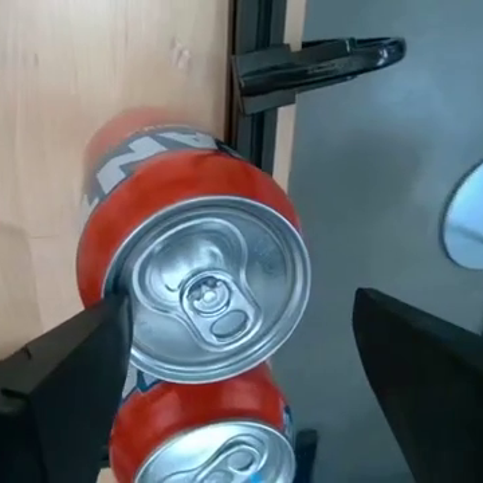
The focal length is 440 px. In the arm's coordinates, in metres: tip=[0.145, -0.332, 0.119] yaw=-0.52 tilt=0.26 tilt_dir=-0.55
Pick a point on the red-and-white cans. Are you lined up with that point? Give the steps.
Red-and-white cans: at (196, 269)
Where the gripper would land: (221, 291)
Error right in the image ≈ -0.007 m
Error up in the image ≈ 0.006 m
Image right, in the arm's axes = (cos(yaw), sin(yaw)) = (cos(-0.52), sin(-0.52)) = (0.868, -0.497)
Image up, in the arm's axes = (-sin(yaw), cos(yaw)) = (0.497, 0.868)
Move = error right * image right + error up * image up = -0.007 * (0.868, -0.497) + 0.006 * (0.497, 0.868) = (-0.003, 0.009) m
Target = tip + move = (0.145, -0.332) + (-0.003, 0.009) = (0.142, -0.323) m
Length of the move = sqrt((-0.003)^2 + 0.009^2) = 0.009 m
Lined up (within 0.02 m)? 0.009 < 0.02, so yes
